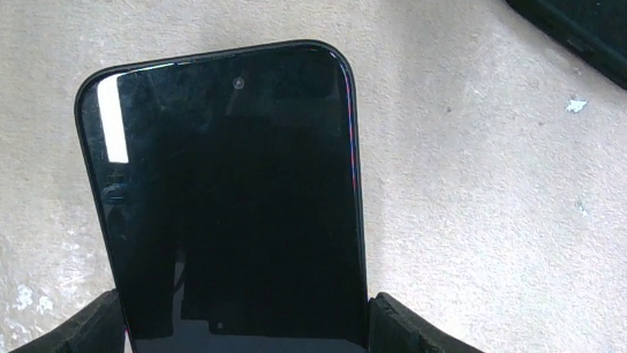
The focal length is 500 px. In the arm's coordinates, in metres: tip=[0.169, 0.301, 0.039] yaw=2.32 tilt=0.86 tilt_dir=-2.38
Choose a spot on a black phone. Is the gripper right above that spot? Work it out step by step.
Black phone: pixel (218, 130)
Going straight down, the gripper lands at: (248, 302)
Offset right in the image ≈ -0.007 m
Offset up in the image ≈ 0.046 m
Image right, in the arm's axes = (cos(yaw), sin(yaw)) = (cos(2.32), sin(2.32)) = (-0.681, 0.732)
Image up, in the arm's axes = (-sin(yaw), cos(yaw)) = (-0.732, -0.681)
Move = offset right * image right + offset up * image up = -0.007 * (-0.681, 0.732) + 0.046 * (-0.732, -0.681) = (-0.029, -0.036) m
New position = tip + move = (0.169, 0.301) + (-0.029, -0.036) = (0.140, 0.265) m
Length of the move = sqrt((-0.029)^2 + (-0.036)^2) = 0.046 m
Lined up (within 0.02 m)? 0.046 >= 0.02, so no
